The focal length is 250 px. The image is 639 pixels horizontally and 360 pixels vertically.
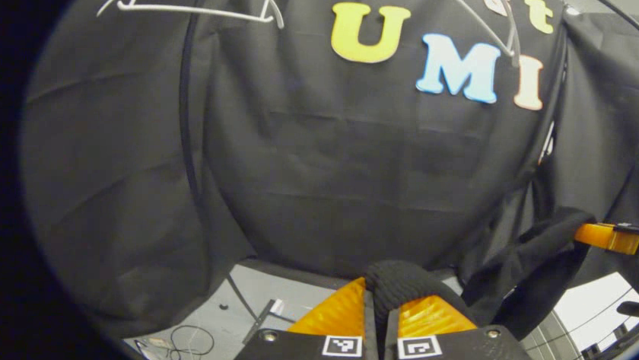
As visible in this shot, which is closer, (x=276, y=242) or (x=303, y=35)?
(x=303, y=35)

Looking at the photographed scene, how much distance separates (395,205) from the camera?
0.992 meters

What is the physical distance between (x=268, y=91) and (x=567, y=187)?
141.6cm

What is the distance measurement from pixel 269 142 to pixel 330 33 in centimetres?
57.2

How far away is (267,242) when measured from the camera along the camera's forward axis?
1.197 m

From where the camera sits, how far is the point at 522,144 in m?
0.828

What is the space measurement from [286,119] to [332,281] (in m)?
0.935

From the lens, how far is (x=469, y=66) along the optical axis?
766 millimetres

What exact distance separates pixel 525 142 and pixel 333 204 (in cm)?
96.7

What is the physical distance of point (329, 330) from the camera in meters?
0.085

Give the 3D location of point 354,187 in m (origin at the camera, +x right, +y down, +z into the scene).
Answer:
(0.141, 0.036, 0.995)

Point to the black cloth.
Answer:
[532, 258]

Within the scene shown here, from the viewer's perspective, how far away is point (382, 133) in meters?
0.914

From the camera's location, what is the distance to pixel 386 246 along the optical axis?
3.534ft

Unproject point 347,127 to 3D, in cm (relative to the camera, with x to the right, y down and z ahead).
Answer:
(10.6, -23.4, 93.0)

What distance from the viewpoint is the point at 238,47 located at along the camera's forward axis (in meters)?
0.836

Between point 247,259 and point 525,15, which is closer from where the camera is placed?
point 525,15
